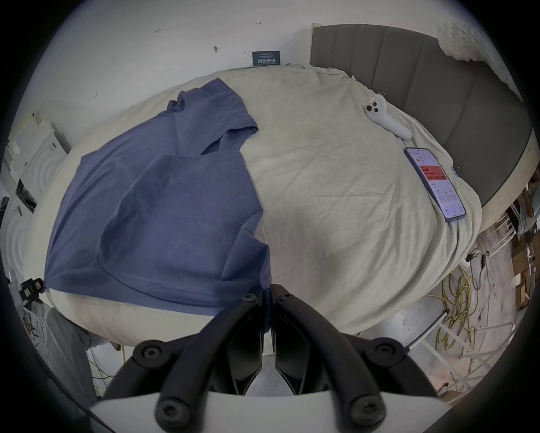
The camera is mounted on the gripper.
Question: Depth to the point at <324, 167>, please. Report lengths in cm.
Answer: 20 centimeters

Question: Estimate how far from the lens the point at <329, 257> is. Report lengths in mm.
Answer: 145 millimeters

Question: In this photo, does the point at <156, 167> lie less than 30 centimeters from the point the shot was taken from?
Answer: yes

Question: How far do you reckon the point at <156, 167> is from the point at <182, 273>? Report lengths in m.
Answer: 0.15 meters

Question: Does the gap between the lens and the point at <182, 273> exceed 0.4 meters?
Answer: no

